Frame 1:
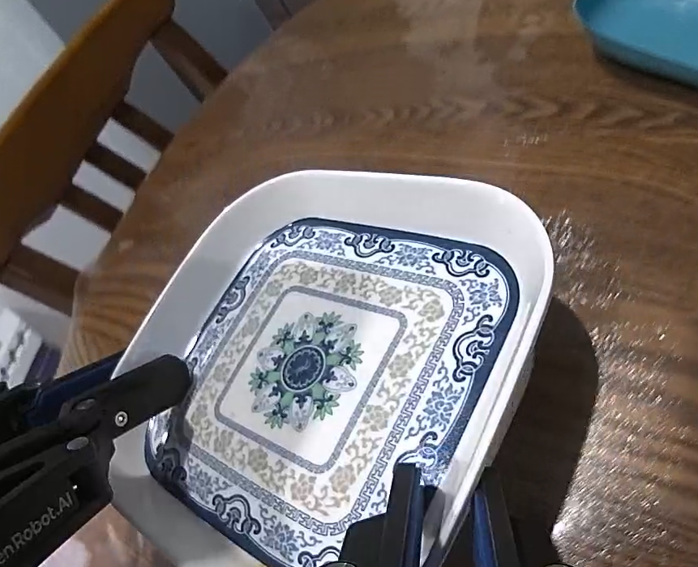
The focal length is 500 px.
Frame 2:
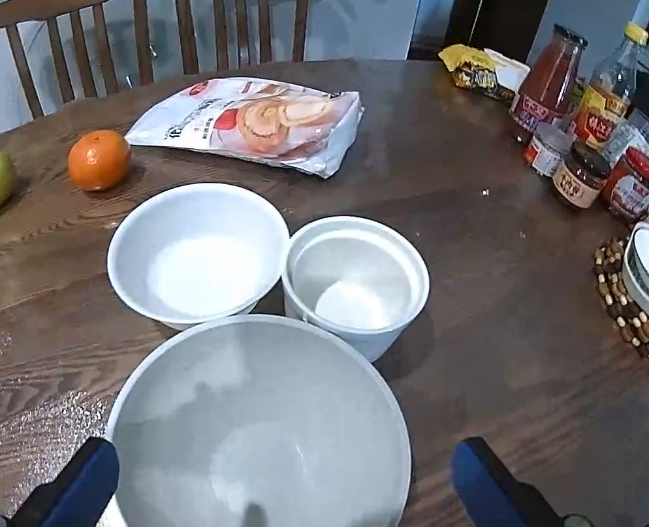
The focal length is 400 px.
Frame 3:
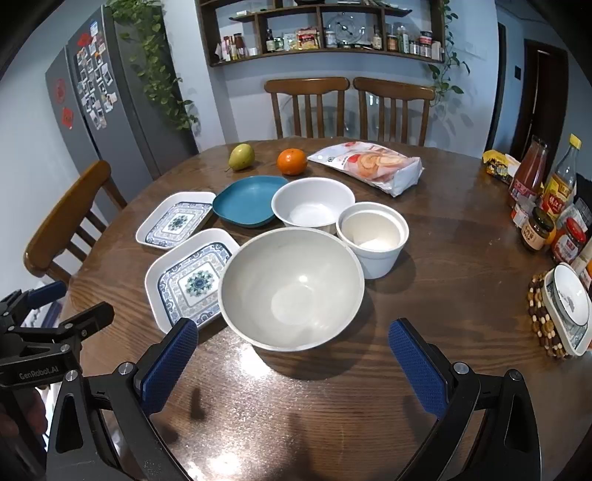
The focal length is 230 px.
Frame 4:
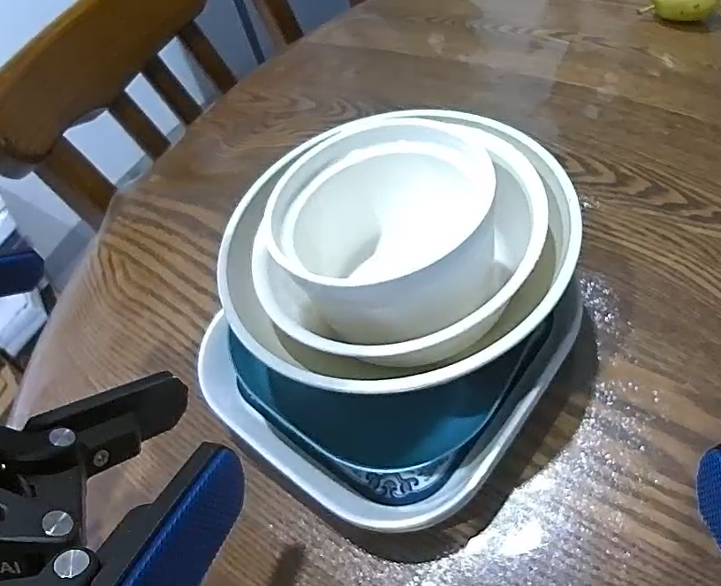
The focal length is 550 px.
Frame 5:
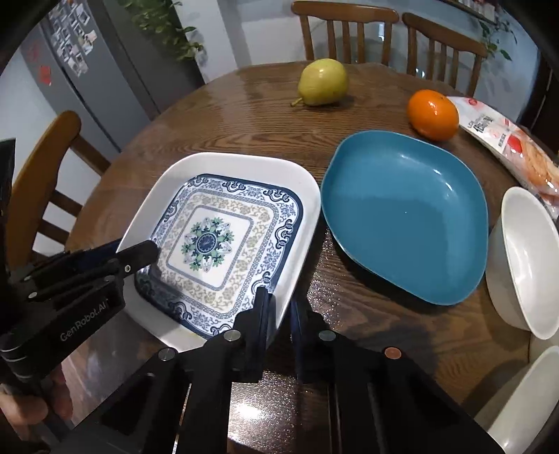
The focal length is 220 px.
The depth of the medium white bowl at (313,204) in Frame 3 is 0.362 m.
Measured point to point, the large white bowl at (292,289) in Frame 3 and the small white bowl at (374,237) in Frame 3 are 0.128 m apart.
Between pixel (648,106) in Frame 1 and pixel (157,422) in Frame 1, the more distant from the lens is pixel (648,106) in Frame 1.
